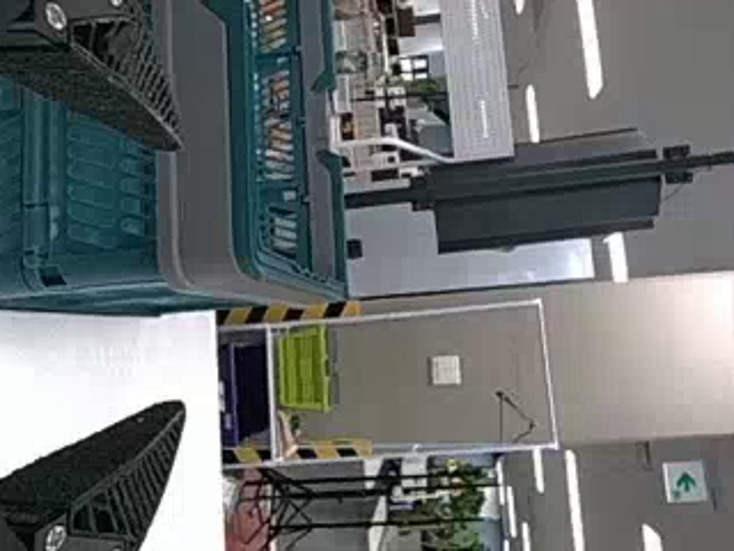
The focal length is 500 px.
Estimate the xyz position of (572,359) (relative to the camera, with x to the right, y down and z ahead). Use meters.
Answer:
(0.904, 0.369, 2.166)

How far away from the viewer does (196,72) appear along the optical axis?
12.09 inches

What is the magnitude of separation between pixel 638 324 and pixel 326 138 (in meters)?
2.011

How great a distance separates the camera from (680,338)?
2107mm

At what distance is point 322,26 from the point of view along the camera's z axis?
0.614 metres

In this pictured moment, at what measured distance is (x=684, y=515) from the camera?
2.943m

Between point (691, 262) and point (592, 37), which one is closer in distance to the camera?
point (691, 262)

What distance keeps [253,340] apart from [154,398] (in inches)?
59.53

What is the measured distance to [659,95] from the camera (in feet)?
10.256

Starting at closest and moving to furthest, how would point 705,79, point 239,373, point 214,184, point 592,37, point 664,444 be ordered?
1. point 214,184
2. point 239,373
3. point 705,79
4. point 664,444
5. point 592,37

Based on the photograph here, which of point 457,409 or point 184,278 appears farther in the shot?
point 457,409

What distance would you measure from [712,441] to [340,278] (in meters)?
3.021

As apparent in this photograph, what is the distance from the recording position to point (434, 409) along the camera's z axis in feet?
7.343

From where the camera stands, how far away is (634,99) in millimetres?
3481

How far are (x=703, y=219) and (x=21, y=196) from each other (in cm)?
321.4

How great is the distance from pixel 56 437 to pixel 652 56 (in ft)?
12.555

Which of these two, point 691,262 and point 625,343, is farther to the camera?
point 691,262

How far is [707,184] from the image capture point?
105.69 inches

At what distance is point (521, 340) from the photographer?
221.3 cm

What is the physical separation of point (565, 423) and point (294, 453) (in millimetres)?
1187

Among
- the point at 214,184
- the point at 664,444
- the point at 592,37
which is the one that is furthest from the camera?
the point at 592,37

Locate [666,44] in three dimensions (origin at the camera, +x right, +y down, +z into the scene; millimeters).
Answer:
(1863, -1437, 3016)

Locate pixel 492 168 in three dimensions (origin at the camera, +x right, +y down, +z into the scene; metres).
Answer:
(0.404, -0.345, 1.597)
